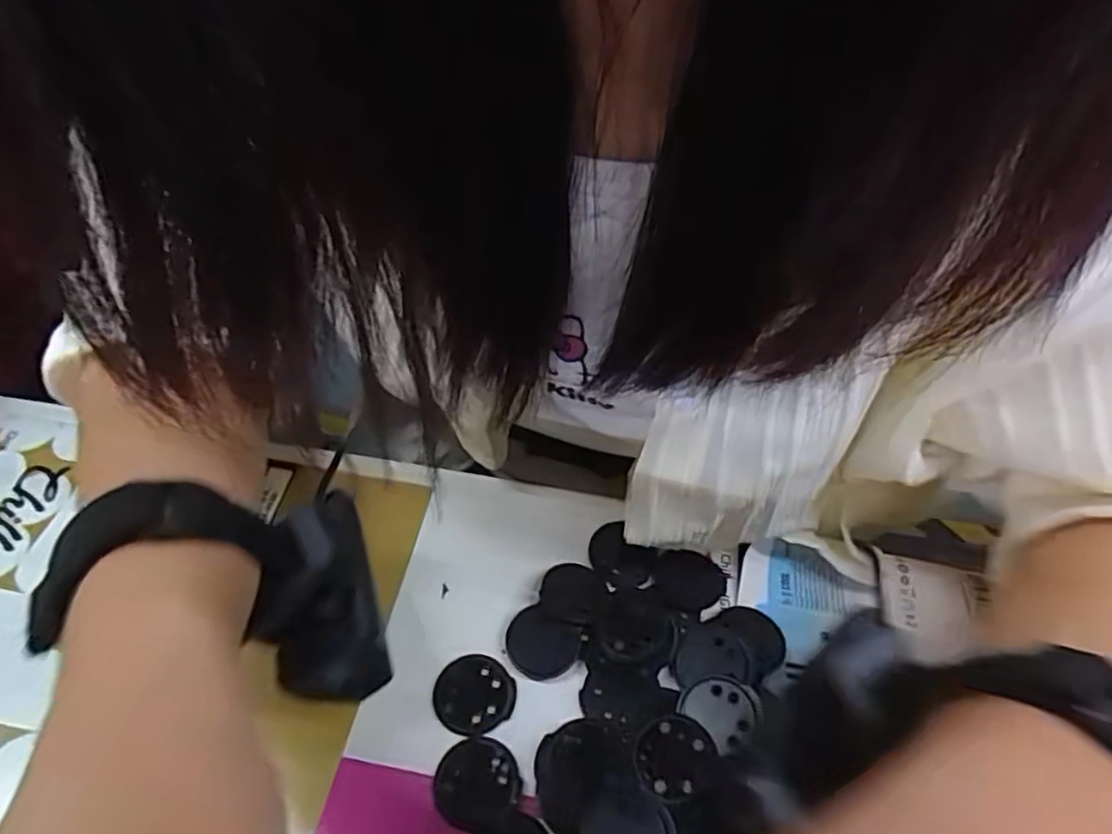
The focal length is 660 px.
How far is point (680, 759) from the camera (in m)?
0.231
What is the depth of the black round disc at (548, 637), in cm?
26.5
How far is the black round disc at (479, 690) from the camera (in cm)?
25.2
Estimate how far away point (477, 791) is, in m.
0.232
